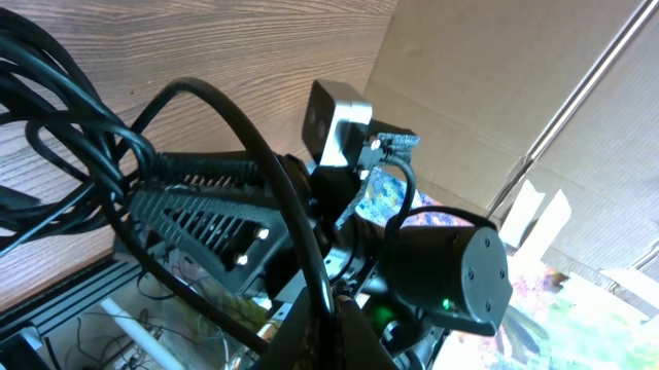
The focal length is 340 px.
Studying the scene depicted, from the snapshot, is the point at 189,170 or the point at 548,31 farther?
the point at 548,31

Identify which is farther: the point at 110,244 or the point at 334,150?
the point at 110,244

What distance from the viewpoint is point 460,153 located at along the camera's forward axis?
84.9cm

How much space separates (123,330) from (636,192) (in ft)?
6.316

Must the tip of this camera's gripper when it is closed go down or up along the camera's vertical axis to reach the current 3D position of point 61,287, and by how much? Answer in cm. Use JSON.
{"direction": "down", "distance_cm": 8.4}

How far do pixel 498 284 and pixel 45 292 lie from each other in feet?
1.535

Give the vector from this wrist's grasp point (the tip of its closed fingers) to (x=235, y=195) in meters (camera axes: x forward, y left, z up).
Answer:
(0.075, 0.047, 0.028)

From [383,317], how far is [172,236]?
175 millimetres

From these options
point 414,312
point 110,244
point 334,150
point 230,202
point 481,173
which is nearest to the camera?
point 230,202

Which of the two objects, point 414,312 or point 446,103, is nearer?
point 414,312

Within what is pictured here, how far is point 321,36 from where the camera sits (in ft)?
1.909

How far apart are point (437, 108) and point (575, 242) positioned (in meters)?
0.463

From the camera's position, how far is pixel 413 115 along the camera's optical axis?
873 millimetres

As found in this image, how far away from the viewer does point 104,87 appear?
0.313 m

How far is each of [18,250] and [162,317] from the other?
1.792m

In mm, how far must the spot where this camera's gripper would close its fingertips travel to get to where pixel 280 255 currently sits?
94

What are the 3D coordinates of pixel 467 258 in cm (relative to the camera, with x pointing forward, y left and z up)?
(19.5, -8.0, -4.3)

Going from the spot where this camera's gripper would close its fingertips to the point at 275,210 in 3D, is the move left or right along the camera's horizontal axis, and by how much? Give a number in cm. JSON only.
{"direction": "left", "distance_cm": 2.7}

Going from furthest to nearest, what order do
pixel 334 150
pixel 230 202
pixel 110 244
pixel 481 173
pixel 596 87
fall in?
pixel 481 173 → pixel 596 87 → pixel 110 244 → pixel 334 150 → pixel 230 202

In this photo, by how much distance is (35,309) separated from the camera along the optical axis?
36.2cm

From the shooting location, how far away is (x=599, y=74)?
0.647 meters

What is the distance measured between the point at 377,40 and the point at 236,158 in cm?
70.1

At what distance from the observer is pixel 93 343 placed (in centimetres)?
146.6

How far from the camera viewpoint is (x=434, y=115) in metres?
0.846

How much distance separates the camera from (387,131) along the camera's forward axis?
0.615 feet

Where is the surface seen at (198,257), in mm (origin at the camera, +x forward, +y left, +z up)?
(176, 70, -38)

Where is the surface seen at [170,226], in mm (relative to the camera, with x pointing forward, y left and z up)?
(165, 79, -20)
